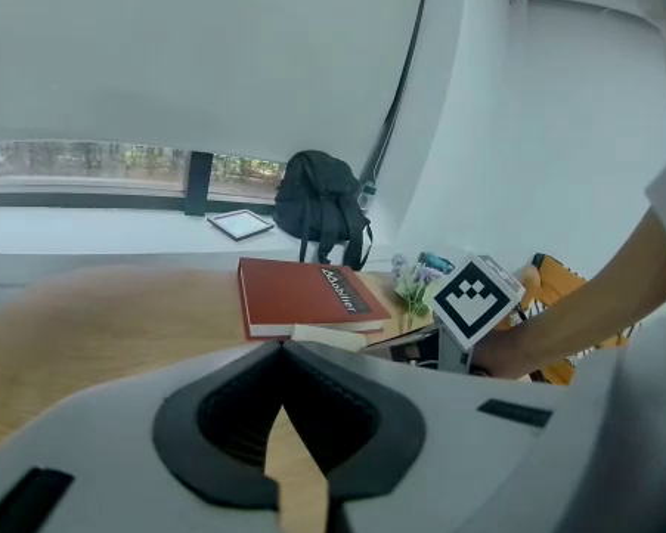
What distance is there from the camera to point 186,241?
1.701 feet

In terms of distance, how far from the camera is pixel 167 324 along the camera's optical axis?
24.2 cm

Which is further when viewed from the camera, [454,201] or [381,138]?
[454,201]

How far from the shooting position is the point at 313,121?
2.495 feet

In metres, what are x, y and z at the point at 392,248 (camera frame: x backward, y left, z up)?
(-1.221, -0.321, 0.091)

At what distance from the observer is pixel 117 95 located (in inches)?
11.02

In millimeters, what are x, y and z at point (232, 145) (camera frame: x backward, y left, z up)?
(-599, 313, 395)

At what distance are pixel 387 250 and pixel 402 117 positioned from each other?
70.4 centimetres

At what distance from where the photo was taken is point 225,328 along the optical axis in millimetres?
285

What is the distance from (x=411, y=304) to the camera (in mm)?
490

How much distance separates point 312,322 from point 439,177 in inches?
46.69

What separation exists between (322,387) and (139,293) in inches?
13.01

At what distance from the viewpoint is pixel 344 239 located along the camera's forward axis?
877 millimetres

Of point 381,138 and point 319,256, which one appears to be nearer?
point 319,256

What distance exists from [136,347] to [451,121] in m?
1.410

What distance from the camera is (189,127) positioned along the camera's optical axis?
0.471m

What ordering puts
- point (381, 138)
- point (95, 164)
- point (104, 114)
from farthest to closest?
point (381, 138) > point (95, 164) > point (104, 114)

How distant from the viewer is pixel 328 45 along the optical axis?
1.952 ft

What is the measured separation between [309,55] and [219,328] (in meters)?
0.886

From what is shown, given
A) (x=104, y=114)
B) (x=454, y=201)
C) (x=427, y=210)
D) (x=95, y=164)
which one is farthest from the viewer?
(x=454, y=201)

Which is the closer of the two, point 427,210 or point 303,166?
point 303,166

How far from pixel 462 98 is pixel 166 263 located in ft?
4.913

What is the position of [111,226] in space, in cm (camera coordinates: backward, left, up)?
(-40.5, 59.2, 9.3)
